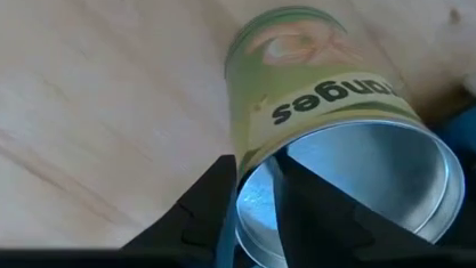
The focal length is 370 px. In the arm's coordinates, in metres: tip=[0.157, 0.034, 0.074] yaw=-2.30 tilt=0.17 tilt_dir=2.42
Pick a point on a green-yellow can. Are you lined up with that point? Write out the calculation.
Green-yellow can: at (319, 96)
Where the gripper would land: (260, 165)
Error right in the image ≈ 0.015 m
Error up in the image ≈ 0.020 m
Image right, in the arm's axes = (cos(yaw), sin(yaw)) = (cos(-2.30), sin(-2.30)) = (-0.666, -0.746)
Image up, in the arm's axes = (-sin(yaw), cos(yaw)) = (0.746, -0.666)
Move = error right × image right + error up × image up = 0.015 × (-0.666, -0.746) + 0.020 × (0.746, -0.666) = (0.005, -0.025) m
Target = tip + move = (0.157, 0.034) + (0.005, -0.025) = (0.162, 0.009) m
Length of the move = √(0.005² + (-0.025)²) = 0.025 m
Lined up (within 0.02 m)? 0.025 ≥ 0.02, so no
